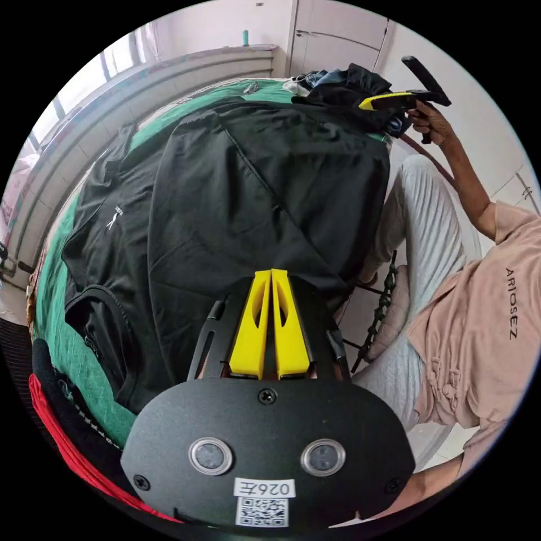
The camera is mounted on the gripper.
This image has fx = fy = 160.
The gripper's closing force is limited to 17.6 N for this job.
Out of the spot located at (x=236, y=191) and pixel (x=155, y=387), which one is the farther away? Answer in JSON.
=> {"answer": "spot located at (x=236, y=191)"}
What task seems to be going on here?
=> Handling or folding laundry
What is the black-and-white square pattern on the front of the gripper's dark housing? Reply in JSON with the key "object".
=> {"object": "QR code"}
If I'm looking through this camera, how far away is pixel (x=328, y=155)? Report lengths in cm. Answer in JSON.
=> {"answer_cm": 26.3}
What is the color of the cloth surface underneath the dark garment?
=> The surface under the garment is covered in green cloth.
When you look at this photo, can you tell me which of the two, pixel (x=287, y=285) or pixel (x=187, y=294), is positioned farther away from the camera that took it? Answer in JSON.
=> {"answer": "pixel (x=187, y=294)"}
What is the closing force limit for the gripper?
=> The gripper's closing force limit is 17.6 N.
